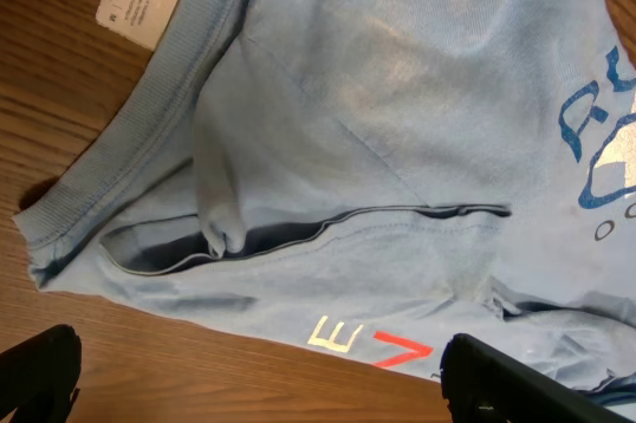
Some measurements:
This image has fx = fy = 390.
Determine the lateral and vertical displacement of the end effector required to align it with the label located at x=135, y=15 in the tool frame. 4.5 centimetres left, 7.5 centimetres up
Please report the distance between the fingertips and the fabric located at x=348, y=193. 10.3 centimetres
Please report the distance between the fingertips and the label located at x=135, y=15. 12.1 centimetres
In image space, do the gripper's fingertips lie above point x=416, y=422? yes
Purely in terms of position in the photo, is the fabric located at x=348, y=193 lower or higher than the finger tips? higher
